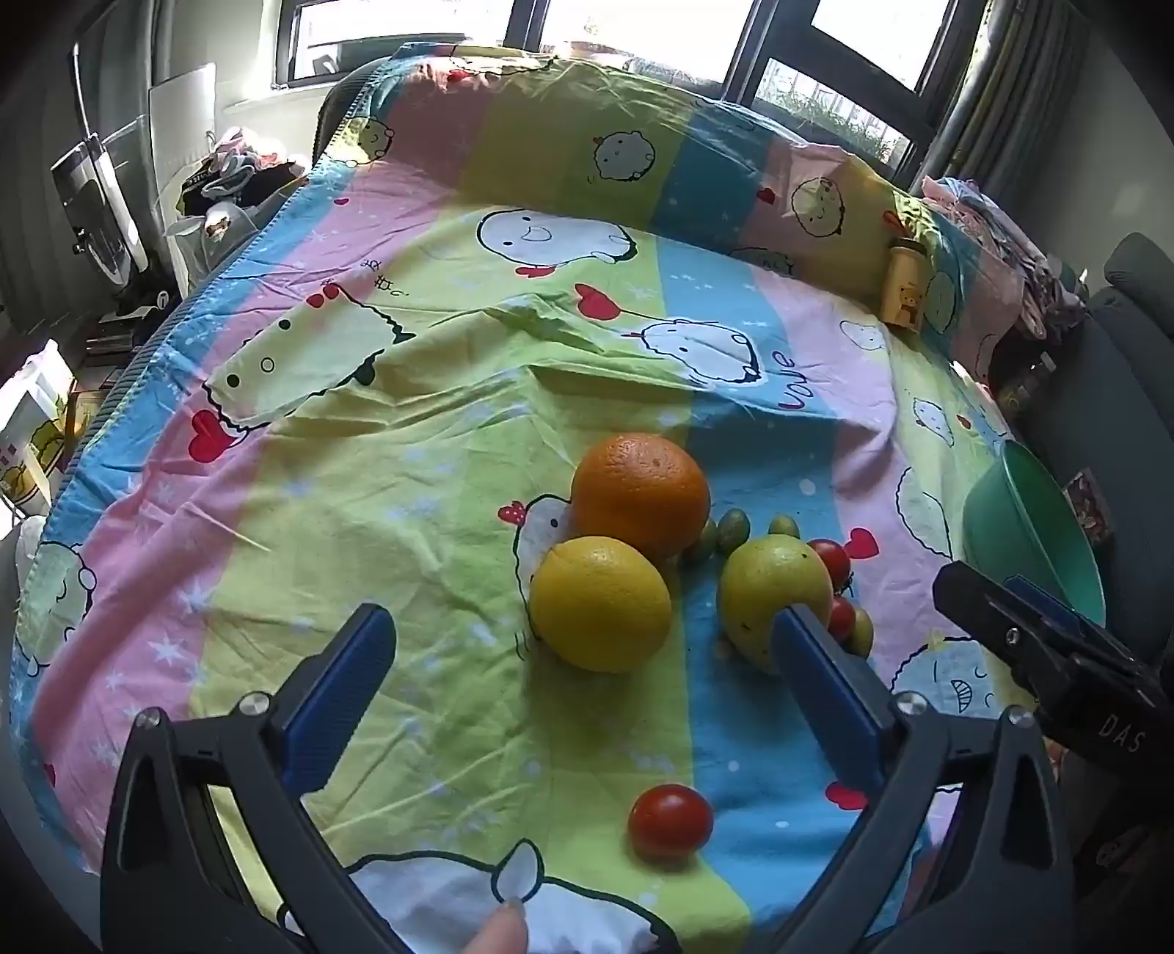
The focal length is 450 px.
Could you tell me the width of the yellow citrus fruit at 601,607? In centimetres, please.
5.5
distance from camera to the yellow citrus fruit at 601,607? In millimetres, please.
153
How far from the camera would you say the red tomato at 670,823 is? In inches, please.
4.8
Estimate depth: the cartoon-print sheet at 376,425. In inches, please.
9.0
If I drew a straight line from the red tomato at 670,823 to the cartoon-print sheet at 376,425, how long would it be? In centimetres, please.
23.6
